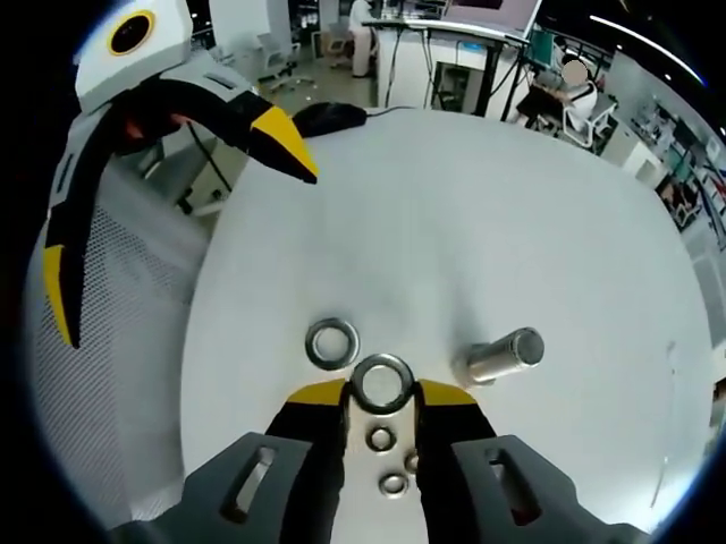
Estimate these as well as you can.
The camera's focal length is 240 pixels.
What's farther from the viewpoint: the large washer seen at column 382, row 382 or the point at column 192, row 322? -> The point at column 192, row 322 is the more distant one.
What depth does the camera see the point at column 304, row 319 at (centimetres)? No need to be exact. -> 16 centimetres.
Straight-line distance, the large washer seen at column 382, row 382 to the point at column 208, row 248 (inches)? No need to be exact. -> Looks like 8 inches.
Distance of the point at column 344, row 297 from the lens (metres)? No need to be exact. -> The point at column 344, row 297 sits about 0.17 metres away.
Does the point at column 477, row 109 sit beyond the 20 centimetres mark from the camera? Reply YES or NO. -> YES
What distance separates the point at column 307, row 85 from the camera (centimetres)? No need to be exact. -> 234 centimetres, roughly.
